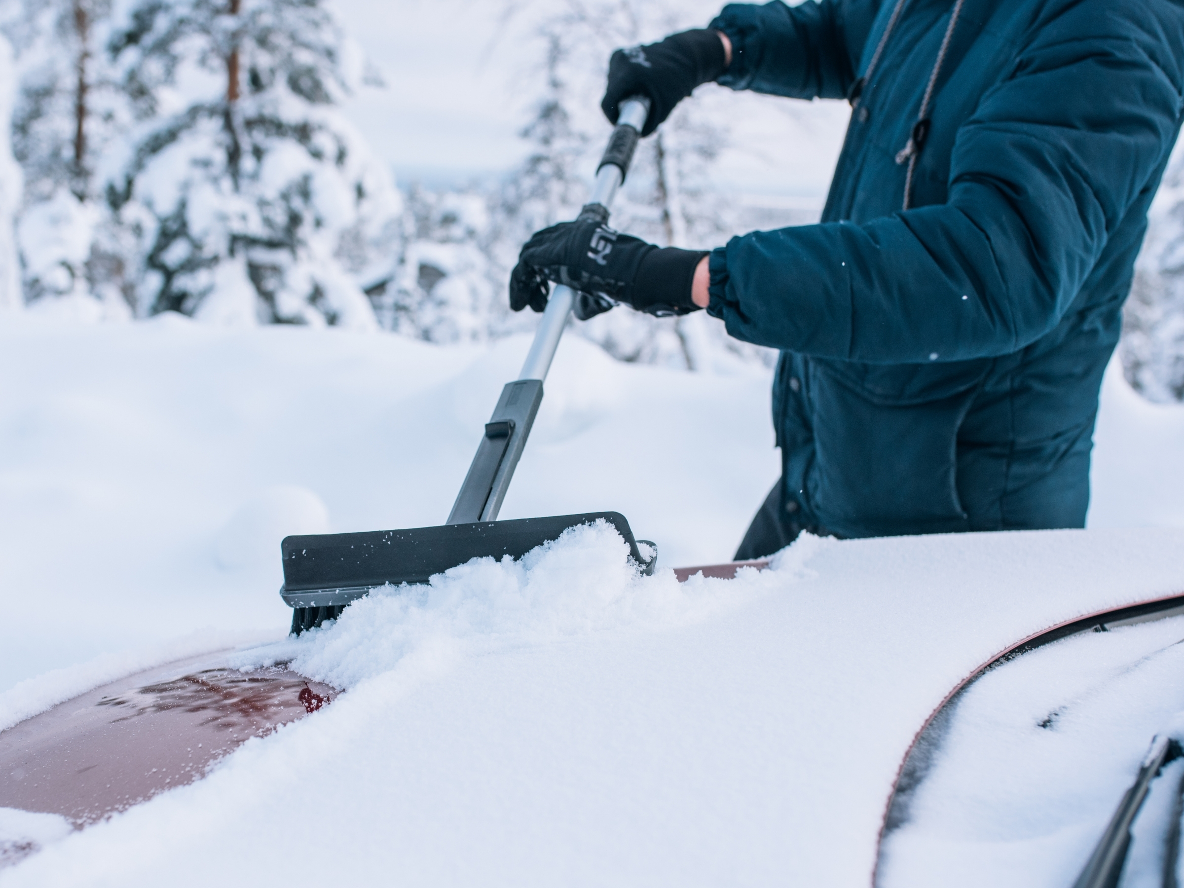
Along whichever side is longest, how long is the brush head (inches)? 13.4 inches.
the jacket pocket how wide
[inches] 7.6 inches.
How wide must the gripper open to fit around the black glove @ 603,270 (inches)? 4.4 inches.
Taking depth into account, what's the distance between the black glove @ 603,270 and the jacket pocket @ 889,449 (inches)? 17.4 inches.
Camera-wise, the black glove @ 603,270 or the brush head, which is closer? The brush head.
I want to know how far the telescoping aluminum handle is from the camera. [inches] 47.9 inches.
